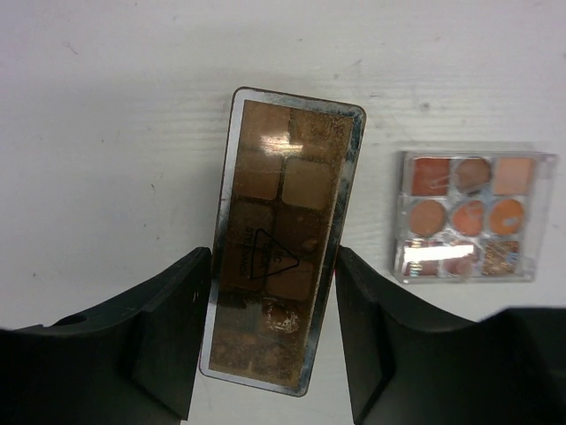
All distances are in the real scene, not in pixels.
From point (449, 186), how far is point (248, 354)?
0.121 metres

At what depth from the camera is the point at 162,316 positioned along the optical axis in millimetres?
90

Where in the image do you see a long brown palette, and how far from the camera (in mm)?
[283,204], 137 mm

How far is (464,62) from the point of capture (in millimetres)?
155

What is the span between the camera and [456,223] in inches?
6.73

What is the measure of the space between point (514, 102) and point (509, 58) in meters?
0.019

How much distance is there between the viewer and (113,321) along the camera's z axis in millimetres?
70

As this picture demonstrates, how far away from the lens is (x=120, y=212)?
6.52 inches

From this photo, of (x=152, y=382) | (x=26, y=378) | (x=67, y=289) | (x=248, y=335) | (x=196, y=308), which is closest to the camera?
(x=26, y=378)

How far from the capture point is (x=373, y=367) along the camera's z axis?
3.18 inches

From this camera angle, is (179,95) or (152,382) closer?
(152,382)

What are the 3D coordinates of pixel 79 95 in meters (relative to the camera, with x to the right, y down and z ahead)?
(-0.092, -0.054, 0.152)

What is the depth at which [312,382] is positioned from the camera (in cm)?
19.4

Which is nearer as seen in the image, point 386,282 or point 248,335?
point 386,282

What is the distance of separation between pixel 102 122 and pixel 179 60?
0.045 m

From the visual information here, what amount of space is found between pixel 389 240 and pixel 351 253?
50mm

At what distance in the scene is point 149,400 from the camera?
8.2cm

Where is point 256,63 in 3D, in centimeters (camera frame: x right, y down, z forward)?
(-1.2, -6.8, 15.1)
